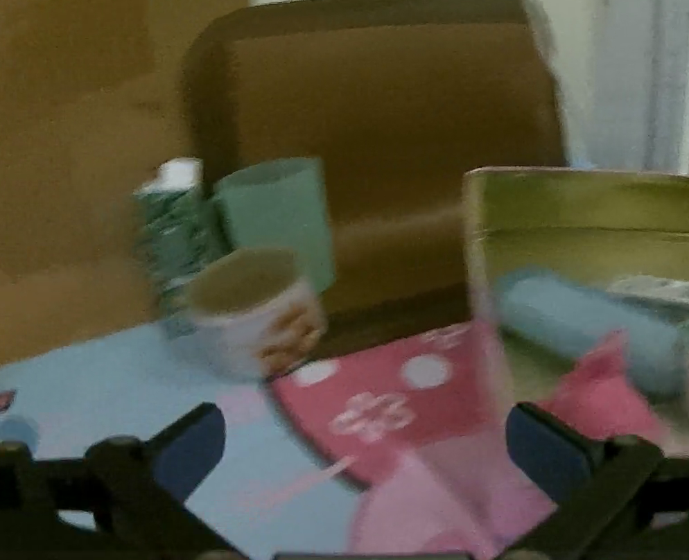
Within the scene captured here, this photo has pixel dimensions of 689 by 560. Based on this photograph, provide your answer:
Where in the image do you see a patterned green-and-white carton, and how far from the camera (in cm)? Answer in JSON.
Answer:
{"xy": [177, 237], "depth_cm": 36.2}

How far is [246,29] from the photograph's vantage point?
0.36 m

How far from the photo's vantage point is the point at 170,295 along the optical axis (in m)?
0.38

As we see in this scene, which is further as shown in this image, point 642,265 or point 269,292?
point 642,265

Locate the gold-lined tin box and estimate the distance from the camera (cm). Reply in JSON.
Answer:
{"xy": [603, 202], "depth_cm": 40.3}

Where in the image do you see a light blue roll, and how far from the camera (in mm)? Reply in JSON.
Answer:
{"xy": [589, 327], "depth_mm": 275}

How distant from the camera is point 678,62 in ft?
1.48

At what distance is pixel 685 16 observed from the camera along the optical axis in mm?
418

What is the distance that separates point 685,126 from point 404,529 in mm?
544

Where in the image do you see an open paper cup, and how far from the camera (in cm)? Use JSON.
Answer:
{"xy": [256, 320], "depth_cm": 29.8}

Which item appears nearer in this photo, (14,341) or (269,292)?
(269,292)

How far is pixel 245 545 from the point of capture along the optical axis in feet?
0.69

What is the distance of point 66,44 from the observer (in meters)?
0.32

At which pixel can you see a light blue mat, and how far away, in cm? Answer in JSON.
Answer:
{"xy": [97, 403], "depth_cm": 31.0}

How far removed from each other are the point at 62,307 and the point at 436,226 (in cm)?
35.1

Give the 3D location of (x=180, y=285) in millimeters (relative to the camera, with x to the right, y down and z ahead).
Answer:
(-123, 4, 372)

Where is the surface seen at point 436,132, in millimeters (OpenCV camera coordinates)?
(82, -133, 443)

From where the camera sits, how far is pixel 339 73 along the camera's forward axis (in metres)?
0.40

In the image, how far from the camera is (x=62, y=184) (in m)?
0.38

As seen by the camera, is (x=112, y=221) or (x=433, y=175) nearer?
(x=112, y=221)

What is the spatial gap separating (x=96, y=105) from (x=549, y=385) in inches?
15.12

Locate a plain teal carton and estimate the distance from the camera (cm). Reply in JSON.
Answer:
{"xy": [277, 216], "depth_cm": 37.6}

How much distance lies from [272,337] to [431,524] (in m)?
0.15
